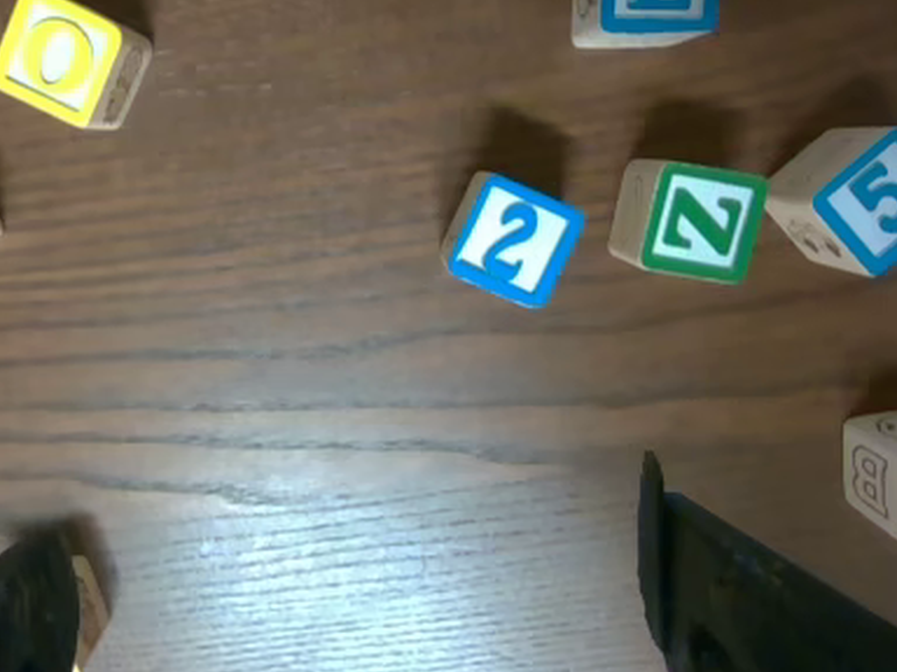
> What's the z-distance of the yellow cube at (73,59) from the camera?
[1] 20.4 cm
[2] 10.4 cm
1
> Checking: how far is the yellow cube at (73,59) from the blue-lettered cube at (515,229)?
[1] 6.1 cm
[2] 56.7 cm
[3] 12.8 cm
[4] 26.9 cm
3
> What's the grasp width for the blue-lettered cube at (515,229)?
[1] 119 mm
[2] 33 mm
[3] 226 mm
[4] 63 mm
2
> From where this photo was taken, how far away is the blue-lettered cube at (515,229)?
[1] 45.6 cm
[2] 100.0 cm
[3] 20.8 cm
3
